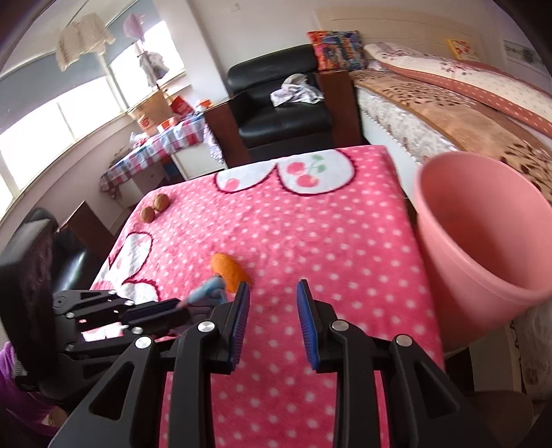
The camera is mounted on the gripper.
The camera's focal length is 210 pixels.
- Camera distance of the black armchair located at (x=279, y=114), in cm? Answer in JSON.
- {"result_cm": 114.5}
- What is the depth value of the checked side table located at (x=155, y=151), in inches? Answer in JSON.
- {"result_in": 52.7}
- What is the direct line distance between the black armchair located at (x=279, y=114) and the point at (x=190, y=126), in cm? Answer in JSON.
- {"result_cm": 59.6}
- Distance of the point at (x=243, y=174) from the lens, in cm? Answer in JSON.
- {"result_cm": 35.5}
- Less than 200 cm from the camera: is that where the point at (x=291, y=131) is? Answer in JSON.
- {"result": true}
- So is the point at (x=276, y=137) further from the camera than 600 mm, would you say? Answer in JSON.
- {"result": true}
